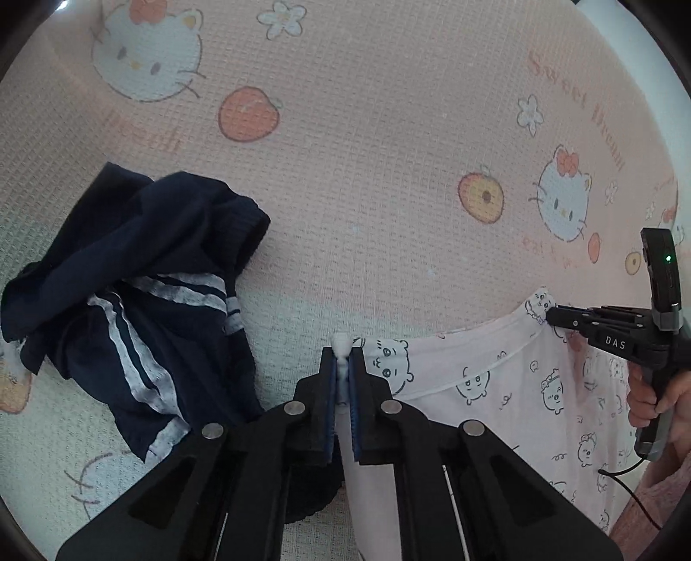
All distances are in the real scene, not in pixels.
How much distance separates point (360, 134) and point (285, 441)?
10.46 inches

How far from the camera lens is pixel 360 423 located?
7.4 cm

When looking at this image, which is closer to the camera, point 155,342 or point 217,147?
point 155,342

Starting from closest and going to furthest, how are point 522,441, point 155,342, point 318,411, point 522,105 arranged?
point 318,411
point 155,342
point 522,441
point 522,105

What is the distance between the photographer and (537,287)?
0.812 feet

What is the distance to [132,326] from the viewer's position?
0.11 meters

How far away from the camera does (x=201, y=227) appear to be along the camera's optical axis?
141 mm

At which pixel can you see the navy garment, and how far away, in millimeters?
(130, 302), 116 millimeters

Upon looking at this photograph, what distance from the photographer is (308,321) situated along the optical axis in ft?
0.56

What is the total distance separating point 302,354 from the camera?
0.16 meters

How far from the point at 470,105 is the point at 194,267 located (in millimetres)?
308

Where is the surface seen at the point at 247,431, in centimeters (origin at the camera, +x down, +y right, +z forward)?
(4.2, -2.7, 6.7)

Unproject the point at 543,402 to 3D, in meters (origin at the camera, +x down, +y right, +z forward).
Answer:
(0.097, 0.172, 0.161)

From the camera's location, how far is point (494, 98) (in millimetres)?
211

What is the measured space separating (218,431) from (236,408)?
2.53 inches

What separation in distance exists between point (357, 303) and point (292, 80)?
9.37 inches

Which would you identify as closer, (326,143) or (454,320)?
(454,320)

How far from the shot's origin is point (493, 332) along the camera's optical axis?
184 millimetres
